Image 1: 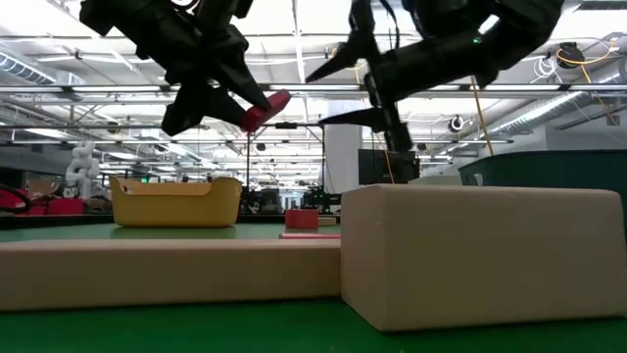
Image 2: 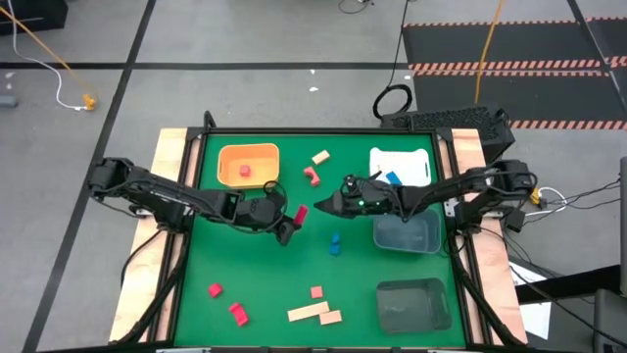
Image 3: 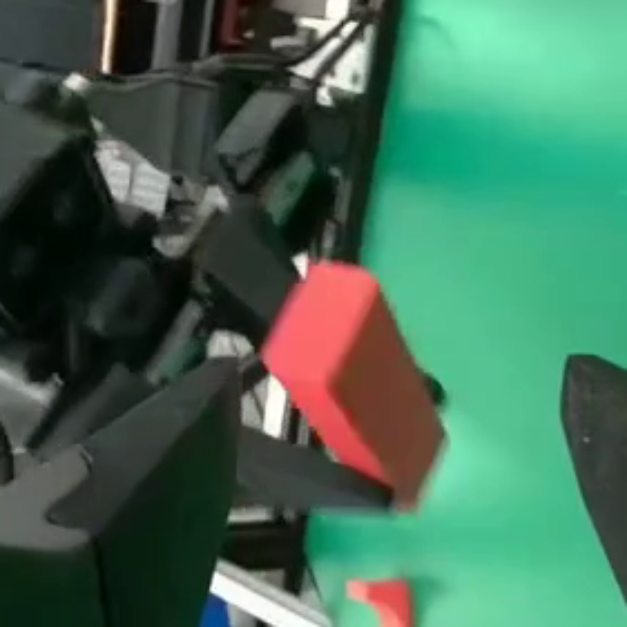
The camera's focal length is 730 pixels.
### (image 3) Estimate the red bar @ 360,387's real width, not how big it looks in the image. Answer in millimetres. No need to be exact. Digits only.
26

